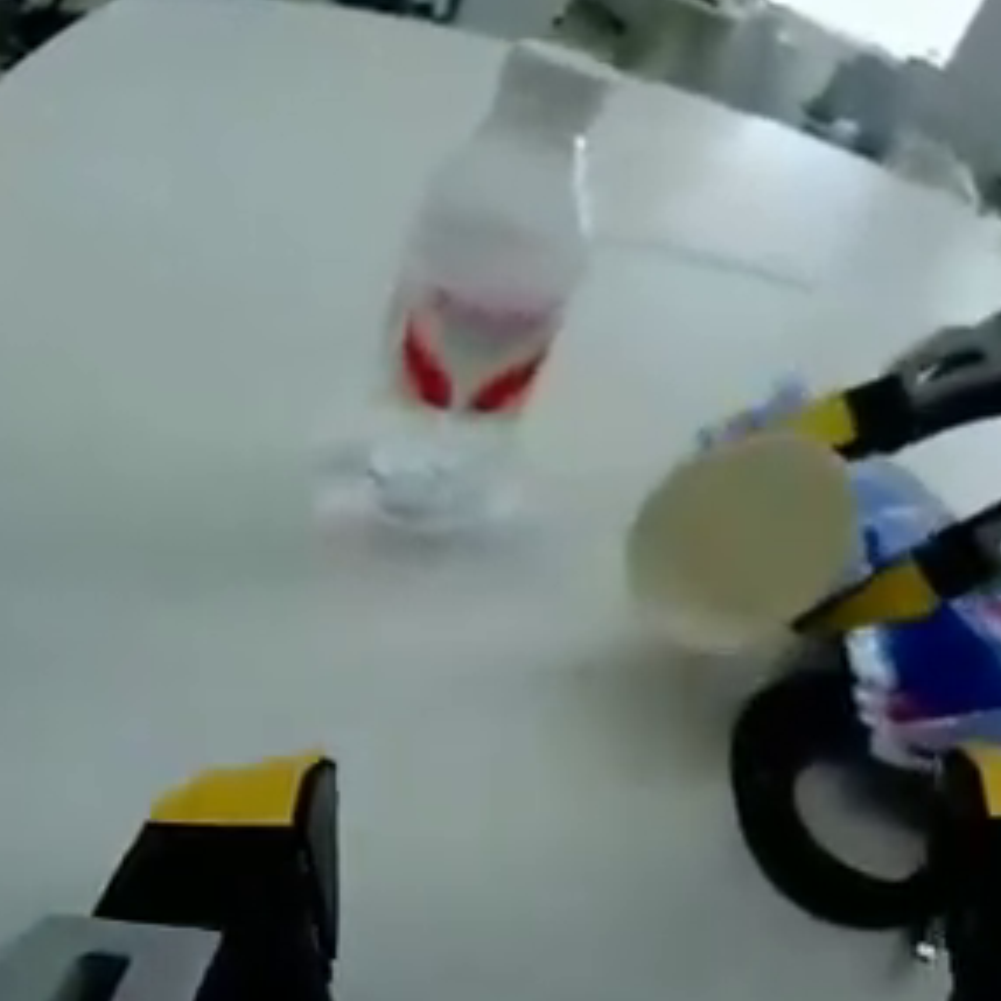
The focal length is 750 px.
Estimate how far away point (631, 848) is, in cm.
21.3
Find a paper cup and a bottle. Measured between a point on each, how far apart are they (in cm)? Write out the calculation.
Paper cup: pixel (740, 540), depth ≈ 21.8 cm
Bottle: pixel (498, 236), depth ≈ 20.0 cm
Gap across the image ≈ 11.1 cm
Depth gap = 21.8 - 20.0 = 1.8 cm
Distance = sqrt(gap across the image^2 + depth gap^2) = sqrt(11.1^2 + 1.8^2) = 11.2 cm
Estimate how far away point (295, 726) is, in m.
0.202
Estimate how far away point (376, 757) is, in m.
0.205
